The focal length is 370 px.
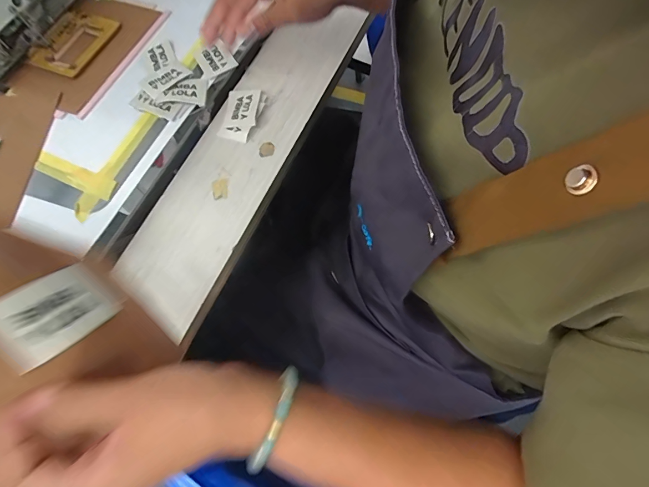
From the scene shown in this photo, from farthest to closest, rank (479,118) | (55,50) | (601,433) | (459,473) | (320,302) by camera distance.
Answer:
(55,50)
(320,302)
(459,473)
(479,118)
(601,433)

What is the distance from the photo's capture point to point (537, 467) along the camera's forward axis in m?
0.200

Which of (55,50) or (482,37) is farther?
(55,50)

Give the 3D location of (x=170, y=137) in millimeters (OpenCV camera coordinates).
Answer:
(-176, -121, 425)

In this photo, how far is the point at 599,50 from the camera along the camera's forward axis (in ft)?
0.421

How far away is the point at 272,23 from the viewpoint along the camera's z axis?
372mm

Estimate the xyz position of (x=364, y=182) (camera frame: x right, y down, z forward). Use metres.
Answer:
(0.029, -0.044, 0.265)

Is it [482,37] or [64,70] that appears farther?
[64,70]

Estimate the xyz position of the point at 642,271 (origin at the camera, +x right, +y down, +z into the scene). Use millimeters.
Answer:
(99, 9, 115)

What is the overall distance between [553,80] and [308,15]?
1.029 feet

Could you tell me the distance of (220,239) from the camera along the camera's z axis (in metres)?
0.387

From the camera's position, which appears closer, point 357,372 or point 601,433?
point 601,433

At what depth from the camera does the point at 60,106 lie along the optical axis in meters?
0.468

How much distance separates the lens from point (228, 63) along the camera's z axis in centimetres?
45.6

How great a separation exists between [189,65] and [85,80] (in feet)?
0.498

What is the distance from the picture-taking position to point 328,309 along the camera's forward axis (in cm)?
43.2

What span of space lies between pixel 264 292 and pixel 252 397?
38.2cm

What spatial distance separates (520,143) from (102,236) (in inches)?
15.38

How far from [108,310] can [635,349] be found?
272mm

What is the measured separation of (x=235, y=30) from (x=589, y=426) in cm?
41.8

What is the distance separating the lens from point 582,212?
0.126 metres

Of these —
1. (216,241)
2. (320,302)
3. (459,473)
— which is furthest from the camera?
(320,302)

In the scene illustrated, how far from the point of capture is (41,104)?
0.505 m
